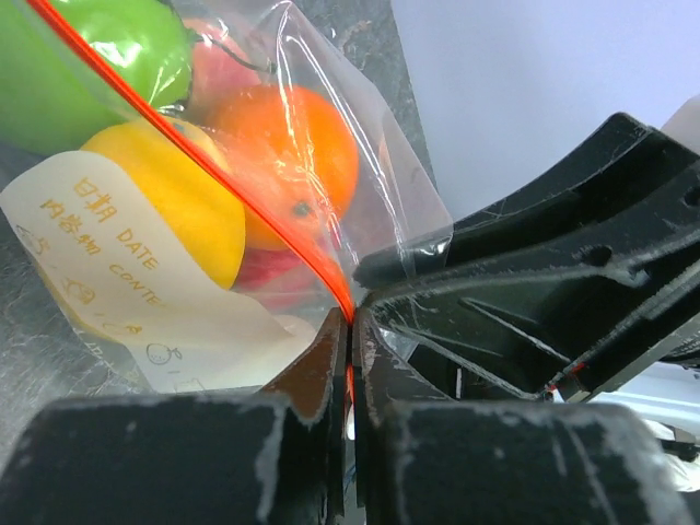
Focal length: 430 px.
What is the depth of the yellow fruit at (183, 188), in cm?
15.8
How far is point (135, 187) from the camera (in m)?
0.137
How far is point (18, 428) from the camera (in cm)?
18.3
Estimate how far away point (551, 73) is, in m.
0.556
